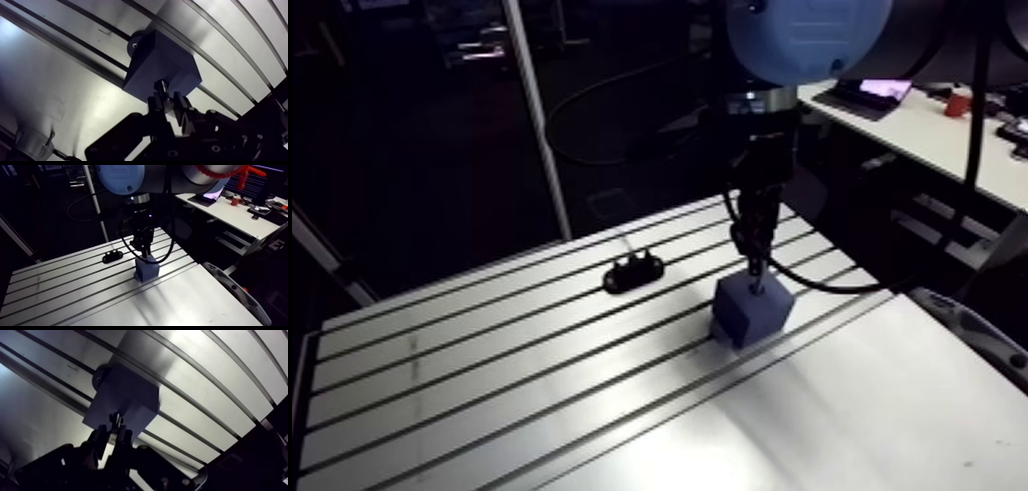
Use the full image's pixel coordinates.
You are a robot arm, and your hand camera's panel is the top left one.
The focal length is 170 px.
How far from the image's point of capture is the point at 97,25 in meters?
0.24

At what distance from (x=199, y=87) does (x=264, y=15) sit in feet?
0.58

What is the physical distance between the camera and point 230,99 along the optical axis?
29.3 cm

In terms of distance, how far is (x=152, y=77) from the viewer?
198 mm

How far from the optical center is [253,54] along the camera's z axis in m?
0.23

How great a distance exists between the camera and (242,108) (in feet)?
0.99

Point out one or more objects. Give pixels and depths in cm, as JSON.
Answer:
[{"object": "dark metal bolt", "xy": [162, 87], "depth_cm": 19.1}, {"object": "screw", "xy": [51, 134], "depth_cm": 41.5}]

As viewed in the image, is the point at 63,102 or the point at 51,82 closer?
the point at 51,82

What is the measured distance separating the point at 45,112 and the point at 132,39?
0.978ft

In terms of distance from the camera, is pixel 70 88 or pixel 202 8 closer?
pixel 202 8

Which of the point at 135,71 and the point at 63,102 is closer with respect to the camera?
the point at 135,71

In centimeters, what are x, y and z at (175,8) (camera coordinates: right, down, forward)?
(5.2, -10.4, 21.0)

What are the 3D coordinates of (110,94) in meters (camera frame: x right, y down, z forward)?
(-0.051, 0.022, 0.302)

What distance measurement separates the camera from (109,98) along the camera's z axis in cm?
30.9

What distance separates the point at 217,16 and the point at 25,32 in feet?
1.06

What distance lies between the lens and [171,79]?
0.645ft

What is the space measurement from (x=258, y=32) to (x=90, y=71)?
0.964 feet

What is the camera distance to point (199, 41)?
9.24 inches
